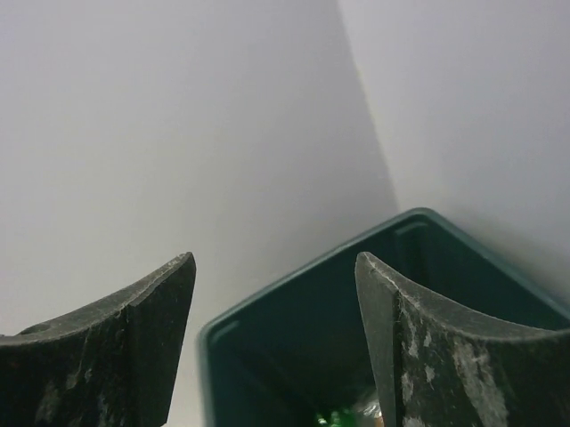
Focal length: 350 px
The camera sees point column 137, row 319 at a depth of 3.7 inches.
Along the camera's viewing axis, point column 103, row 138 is 14.4 inches out.
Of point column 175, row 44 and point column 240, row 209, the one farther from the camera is point column 240, row 209.
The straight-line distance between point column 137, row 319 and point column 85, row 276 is 15.2 inches.
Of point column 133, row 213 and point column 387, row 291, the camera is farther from point column 133, row 213.
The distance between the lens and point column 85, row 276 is 16.4 inches.
